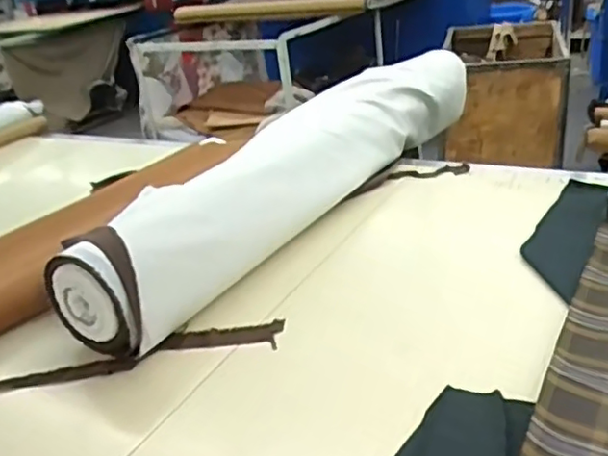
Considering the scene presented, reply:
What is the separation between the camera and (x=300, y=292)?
45.30 inches

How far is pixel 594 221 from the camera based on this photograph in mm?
1245

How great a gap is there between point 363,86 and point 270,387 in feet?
3.841

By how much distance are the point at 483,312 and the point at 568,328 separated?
128 millimetres

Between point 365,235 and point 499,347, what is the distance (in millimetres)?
436

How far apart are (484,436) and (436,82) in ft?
4.529

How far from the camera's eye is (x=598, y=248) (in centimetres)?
114.6

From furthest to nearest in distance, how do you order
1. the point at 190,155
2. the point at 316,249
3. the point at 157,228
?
the point at 190,155 > the point at 316,249 > the point at 157,228

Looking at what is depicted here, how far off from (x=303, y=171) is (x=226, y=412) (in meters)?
0.574

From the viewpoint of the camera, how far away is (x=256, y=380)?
93.9 centimetres

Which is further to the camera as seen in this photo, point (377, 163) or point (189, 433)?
point (377, 163)

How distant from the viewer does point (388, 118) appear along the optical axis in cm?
160.2

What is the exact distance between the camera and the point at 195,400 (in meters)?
0.912

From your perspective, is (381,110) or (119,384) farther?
(381,110)

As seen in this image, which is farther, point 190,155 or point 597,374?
point 190,155

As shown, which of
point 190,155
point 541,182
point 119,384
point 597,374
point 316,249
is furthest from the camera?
point 190,155

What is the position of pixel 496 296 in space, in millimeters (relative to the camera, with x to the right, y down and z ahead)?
(320, 114, 1043)

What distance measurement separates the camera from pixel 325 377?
36.69 inches

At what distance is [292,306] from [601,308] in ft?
1.660

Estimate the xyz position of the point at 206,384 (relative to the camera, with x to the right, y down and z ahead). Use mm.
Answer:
(-146, 234, 944)

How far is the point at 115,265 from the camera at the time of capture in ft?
3.283

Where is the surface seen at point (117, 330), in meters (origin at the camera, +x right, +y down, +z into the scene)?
(-0.302, 0.166, 1.020)

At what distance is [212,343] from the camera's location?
105.6 centimetres
